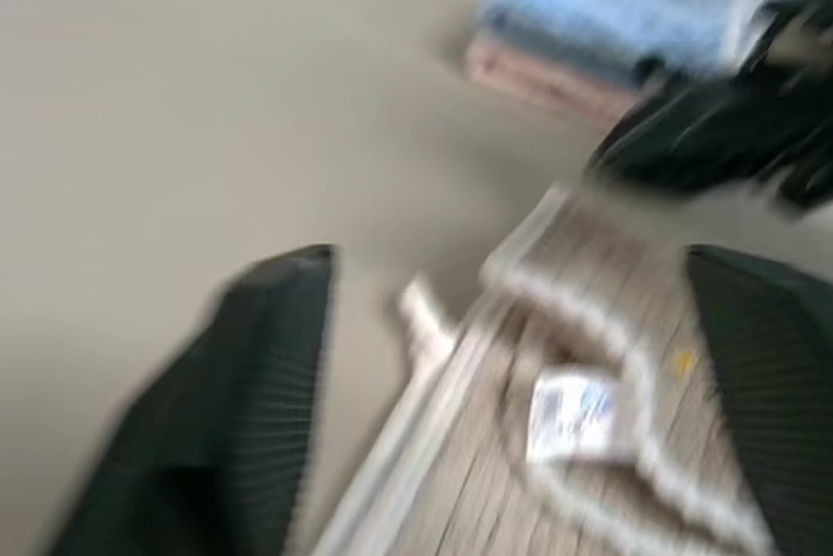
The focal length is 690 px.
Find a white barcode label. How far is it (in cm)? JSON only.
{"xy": [572, 400], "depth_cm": 20.6}
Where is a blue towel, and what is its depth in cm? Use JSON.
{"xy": [600, 6], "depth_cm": 40.9}
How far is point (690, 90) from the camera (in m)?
0.20
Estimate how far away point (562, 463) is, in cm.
20.9
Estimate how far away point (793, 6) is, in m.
0.20
